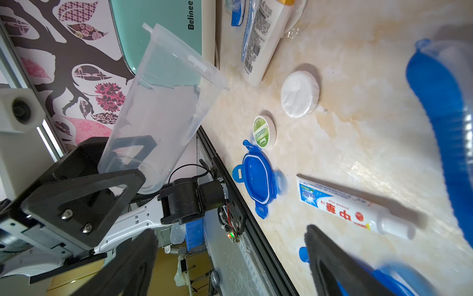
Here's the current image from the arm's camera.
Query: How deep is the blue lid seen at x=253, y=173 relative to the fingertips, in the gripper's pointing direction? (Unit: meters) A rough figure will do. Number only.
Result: 0.18
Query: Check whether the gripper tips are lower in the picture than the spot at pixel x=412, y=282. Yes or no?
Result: no
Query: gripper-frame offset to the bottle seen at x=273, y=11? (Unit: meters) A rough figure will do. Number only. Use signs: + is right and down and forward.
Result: 0.04, -0.12, 0.14
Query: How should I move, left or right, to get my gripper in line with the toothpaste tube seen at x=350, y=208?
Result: right
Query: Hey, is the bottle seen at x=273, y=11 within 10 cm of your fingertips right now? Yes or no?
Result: no
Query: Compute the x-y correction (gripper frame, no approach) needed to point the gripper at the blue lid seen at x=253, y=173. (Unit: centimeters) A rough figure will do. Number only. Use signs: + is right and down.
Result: 4, 9
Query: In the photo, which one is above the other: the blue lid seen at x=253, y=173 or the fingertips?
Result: the blue lid seen at x=253, y=173
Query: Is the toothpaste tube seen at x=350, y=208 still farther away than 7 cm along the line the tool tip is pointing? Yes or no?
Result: no
